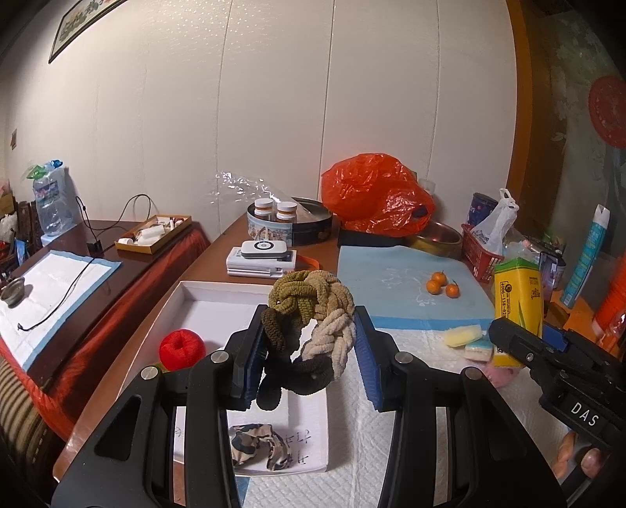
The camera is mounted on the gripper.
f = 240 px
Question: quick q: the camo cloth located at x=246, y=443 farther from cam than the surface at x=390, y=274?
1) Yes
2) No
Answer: 2

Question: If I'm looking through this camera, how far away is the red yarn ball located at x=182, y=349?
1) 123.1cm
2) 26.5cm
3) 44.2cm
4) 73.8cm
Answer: 2

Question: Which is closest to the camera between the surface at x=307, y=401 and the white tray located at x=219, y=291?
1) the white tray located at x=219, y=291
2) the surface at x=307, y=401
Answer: 2

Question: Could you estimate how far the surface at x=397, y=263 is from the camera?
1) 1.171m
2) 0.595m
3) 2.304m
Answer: 2

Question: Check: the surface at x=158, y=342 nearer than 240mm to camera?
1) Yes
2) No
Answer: 2

